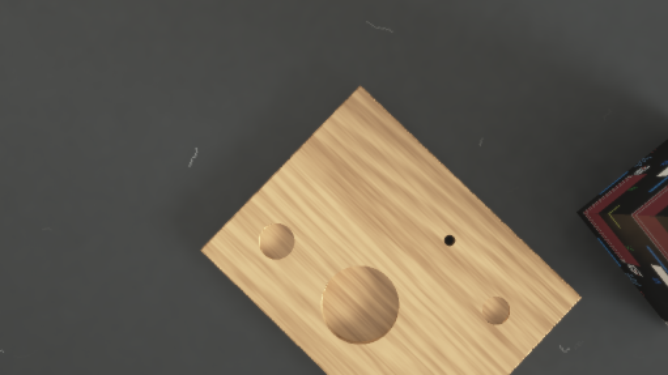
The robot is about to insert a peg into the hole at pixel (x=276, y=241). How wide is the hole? ~0.014 m
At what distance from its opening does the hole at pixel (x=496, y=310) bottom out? ~0.003 m
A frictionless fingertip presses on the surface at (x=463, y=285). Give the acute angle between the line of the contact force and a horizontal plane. ~90°
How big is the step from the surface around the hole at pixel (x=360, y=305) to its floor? ~0.008 m
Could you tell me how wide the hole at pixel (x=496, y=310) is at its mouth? ~0.011 m
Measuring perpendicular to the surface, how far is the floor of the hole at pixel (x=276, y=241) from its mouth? ~0.004 m
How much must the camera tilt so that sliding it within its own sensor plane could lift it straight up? ~86°
